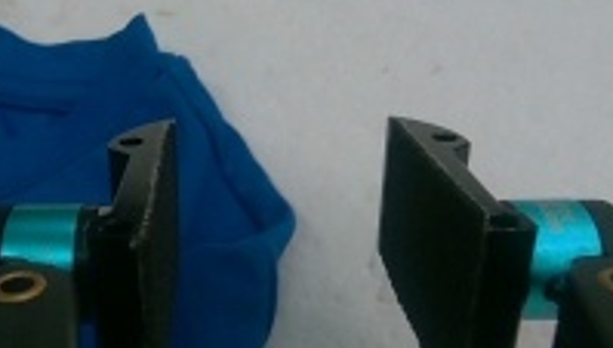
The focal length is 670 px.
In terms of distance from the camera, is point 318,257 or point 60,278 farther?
point 318,257

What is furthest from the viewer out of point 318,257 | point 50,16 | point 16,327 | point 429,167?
point 50,16

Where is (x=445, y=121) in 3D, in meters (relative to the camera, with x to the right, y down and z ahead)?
(0.032, -0.012, 0.163)

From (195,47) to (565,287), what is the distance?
0.13 meters

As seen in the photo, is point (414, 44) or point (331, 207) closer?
point (331, 207)

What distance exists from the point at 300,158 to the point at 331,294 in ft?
0.12

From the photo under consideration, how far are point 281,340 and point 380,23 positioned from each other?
9.0 cm

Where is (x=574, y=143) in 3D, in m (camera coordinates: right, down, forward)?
(0.058, -0.007, 0.156)

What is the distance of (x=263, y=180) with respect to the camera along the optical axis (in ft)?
0.49

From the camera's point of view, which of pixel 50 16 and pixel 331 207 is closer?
pixel 331 207

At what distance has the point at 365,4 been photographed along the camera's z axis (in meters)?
0.19

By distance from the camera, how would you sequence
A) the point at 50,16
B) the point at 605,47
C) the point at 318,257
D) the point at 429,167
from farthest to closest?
1. the point at 50,16
2. the point at 605,47
3. the point at 318,257
4. the point at 429,167

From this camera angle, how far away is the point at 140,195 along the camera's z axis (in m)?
0.08

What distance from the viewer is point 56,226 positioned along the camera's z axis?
0.08m

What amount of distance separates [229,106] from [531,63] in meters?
0.07

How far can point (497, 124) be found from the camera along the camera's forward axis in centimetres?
16.1

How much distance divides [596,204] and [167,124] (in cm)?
6.3

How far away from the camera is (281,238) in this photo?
14.0 cm

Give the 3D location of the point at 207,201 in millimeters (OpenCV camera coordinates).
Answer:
(-22, 6, 149)

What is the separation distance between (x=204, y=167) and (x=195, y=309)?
41 millimetres

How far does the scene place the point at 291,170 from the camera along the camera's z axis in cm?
15.8

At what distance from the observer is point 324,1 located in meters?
0.19

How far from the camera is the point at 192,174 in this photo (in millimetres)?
152
